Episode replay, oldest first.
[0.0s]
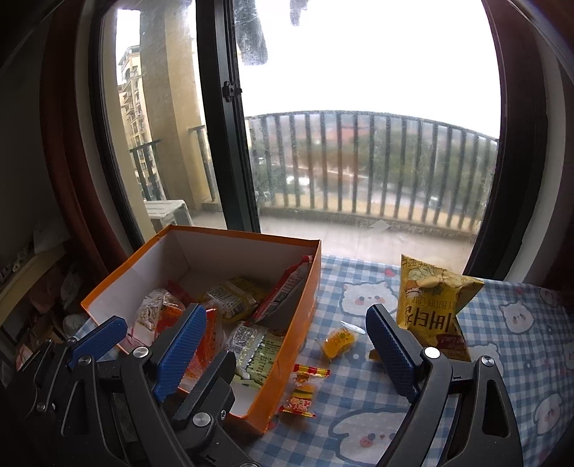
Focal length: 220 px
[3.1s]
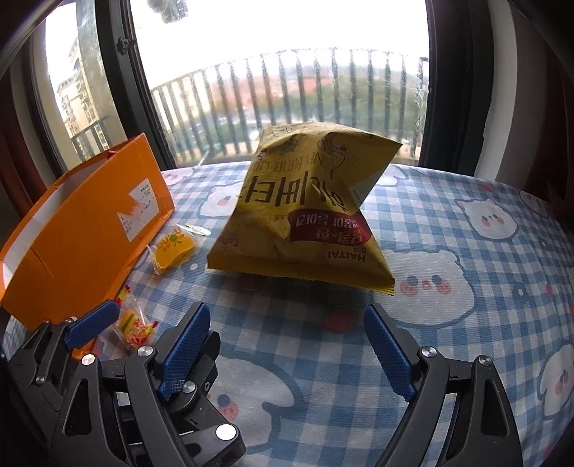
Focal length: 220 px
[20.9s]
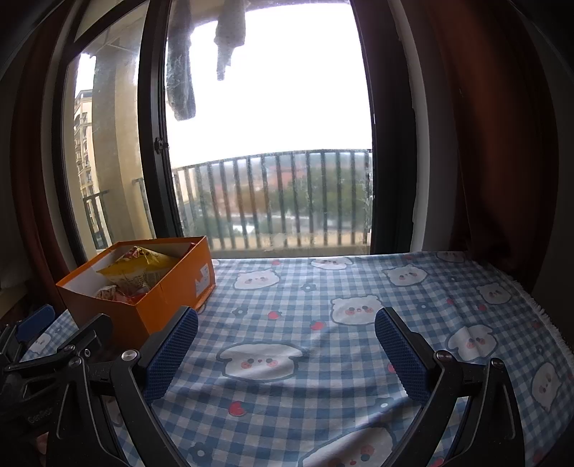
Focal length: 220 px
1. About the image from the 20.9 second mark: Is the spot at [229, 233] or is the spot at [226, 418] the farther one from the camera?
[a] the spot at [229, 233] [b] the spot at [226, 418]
a
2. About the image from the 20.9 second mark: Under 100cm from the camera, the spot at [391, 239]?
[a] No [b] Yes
b
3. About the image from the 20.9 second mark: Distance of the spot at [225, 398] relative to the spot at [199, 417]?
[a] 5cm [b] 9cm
a
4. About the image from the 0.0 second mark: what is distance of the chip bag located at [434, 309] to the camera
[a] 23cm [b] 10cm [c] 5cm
a
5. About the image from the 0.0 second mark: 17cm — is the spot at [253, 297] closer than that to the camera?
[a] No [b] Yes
a
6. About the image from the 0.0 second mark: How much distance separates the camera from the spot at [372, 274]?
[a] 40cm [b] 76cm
a
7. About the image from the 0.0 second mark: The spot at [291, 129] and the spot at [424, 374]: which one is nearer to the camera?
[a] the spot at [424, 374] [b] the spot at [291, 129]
a
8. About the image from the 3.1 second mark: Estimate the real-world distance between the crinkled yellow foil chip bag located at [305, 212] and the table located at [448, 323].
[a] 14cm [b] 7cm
a
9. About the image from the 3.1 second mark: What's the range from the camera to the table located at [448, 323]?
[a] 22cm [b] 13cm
b
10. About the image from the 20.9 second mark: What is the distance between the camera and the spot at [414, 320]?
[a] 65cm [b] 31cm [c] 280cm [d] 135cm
b
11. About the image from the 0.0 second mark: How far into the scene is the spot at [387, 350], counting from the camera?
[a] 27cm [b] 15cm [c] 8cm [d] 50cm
c
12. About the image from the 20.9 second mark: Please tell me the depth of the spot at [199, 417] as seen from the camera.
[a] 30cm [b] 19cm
b
